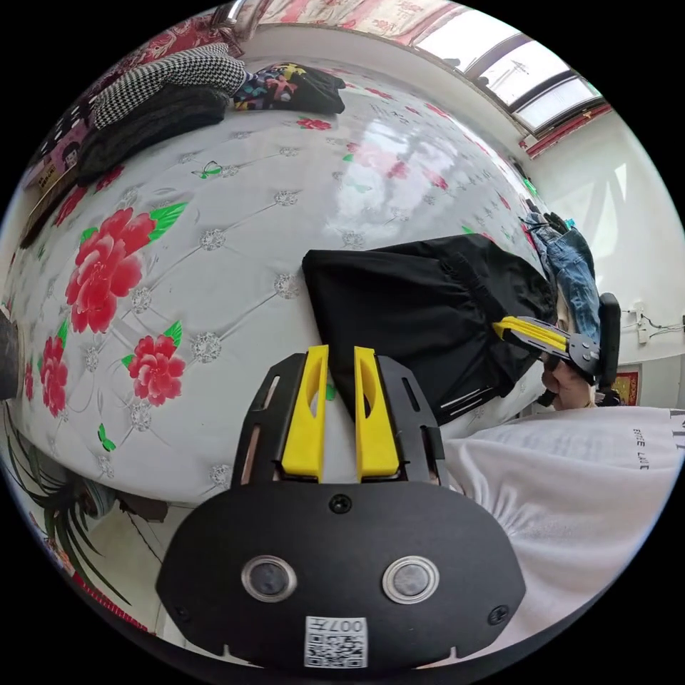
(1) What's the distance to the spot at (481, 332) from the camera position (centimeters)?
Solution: 27.1 centimeters
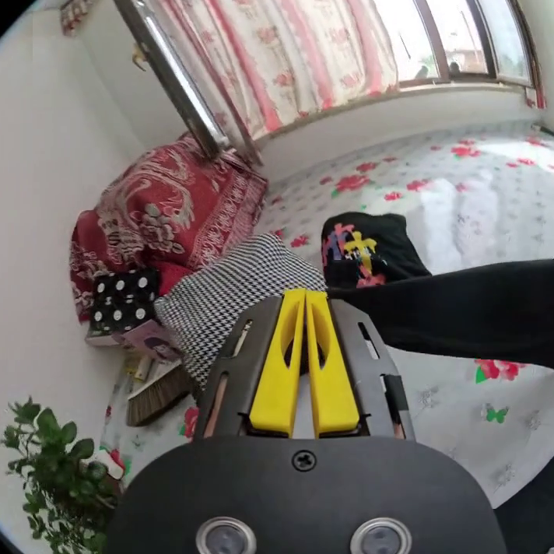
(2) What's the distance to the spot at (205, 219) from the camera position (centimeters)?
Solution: 97.5 centimeters
